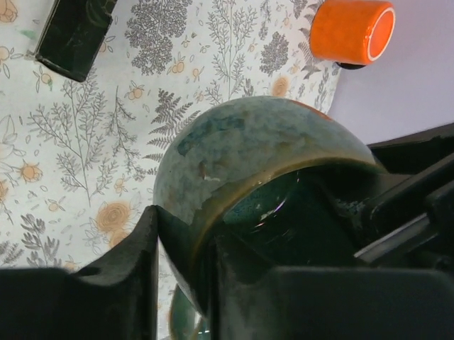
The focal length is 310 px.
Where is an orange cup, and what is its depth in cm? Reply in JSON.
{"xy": [352, 24], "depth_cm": 41.9}
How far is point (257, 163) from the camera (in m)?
0.11
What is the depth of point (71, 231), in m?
0.35
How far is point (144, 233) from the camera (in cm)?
10.4
